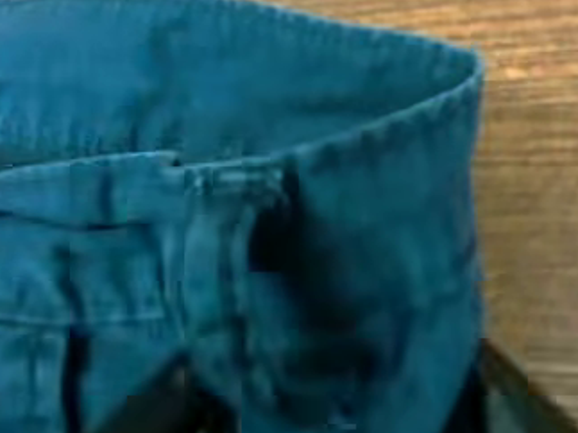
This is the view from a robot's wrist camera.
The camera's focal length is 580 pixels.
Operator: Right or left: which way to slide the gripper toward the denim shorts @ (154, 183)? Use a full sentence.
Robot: To center on the denim shorts @ (154, 183), the arm must translate left.
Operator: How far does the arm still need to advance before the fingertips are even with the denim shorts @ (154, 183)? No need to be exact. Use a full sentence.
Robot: Measured along the approach axis, the fingertips are short of the denim shorts @ (154, 183) by 4 centimeters.
